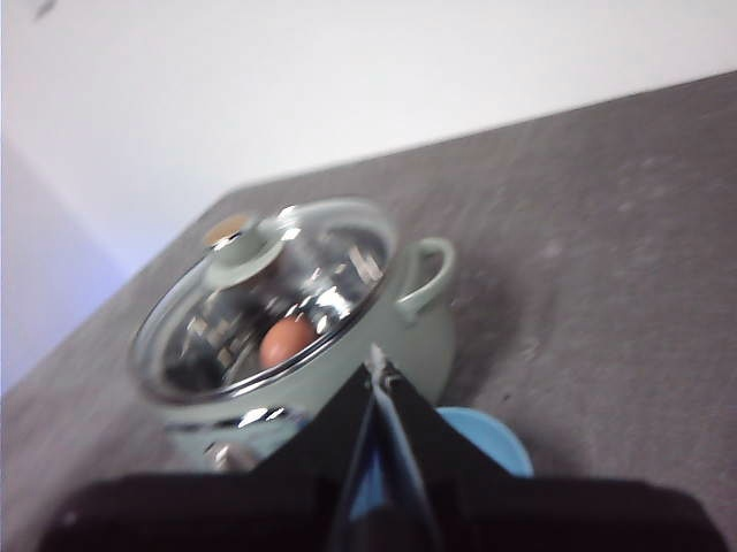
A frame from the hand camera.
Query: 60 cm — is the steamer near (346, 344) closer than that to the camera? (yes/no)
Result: Yes
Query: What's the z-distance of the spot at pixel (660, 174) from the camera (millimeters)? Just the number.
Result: 544
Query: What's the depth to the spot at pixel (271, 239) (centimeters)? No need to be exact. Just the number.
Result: 40
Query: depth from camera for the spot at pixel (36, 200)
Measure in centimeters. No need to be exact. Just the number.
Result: 128
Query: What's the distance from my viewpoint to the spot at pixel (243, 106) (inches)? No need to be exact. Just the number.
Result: 39
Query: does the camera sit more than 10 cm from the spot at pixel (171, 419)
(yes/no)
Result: Yes
